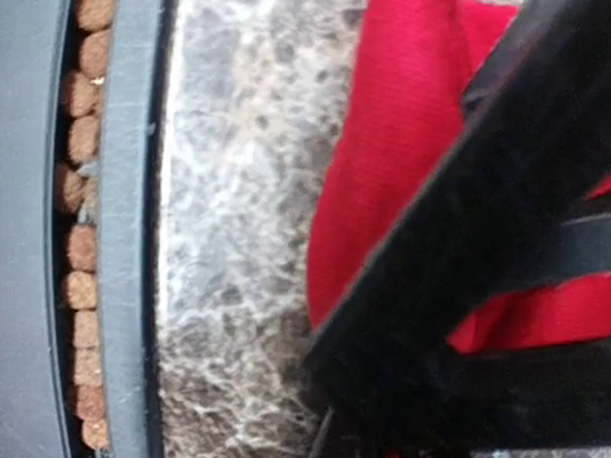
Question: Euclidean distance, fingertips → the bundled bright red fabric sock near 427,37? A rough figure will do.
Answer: 6 centimeters

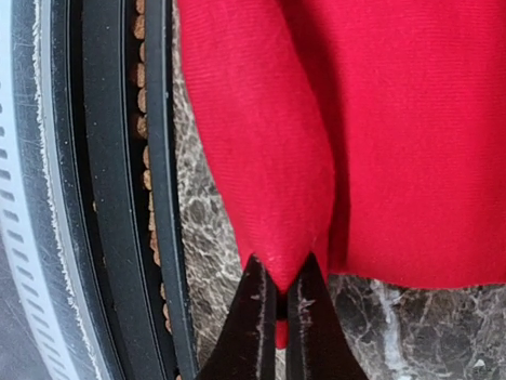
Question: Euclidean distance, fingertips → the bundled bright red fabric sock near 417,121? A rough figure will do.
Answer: 5 centimeters

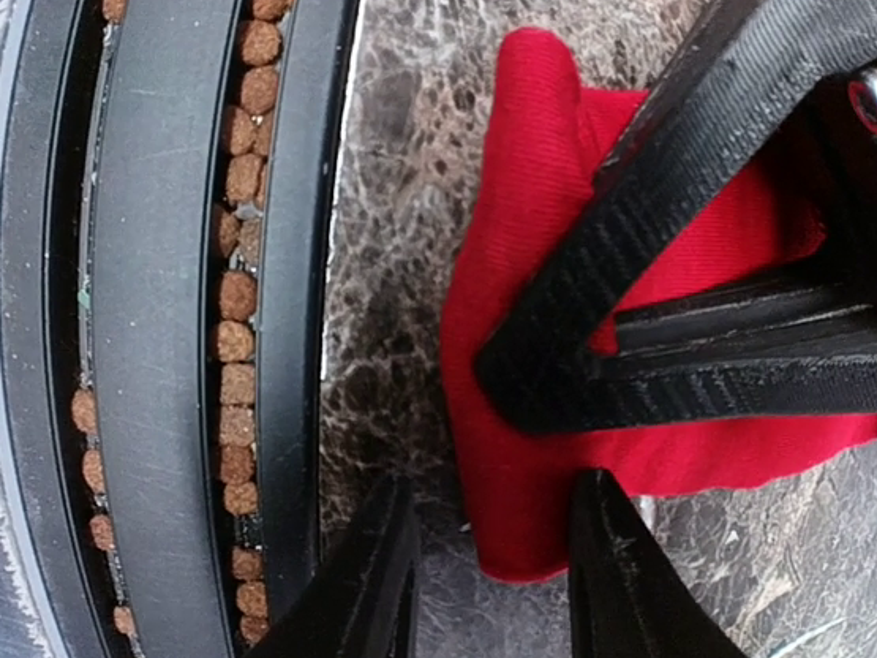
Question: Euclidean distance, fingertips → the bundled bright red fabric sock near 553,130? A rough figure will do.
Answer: 6 centimeters

